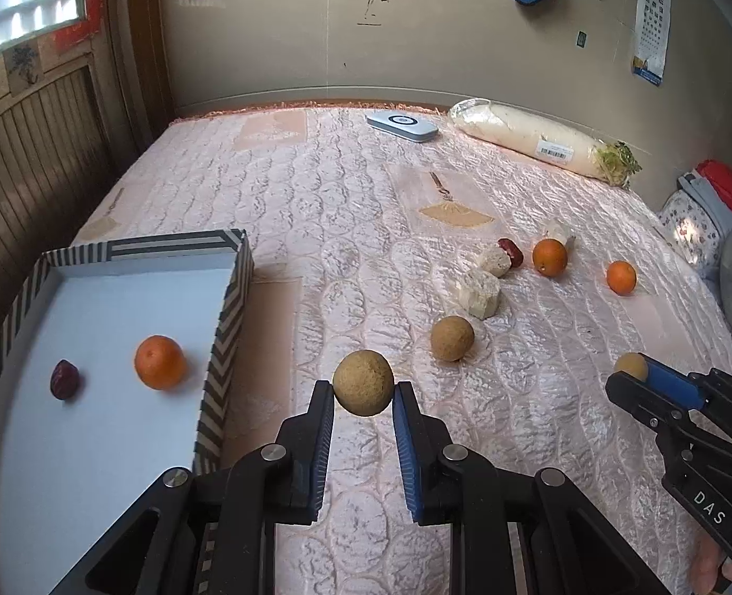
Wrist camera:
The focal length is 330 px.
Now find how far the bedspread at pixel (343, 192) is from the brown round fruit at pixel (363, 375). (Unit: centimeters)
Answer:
23 centimeters
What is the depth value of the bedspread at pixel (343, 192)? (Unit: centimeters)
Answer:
31 centimeters
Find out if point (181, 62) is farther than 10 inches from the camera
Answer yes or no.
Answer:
Yes
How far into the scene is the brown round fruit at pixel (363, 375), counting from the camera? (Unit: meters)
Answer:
0.11 meters
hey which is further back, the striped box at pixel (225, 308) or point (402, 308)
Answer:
Point (402, 308)
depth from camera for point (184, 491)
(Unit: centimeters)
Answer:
6 centimeters
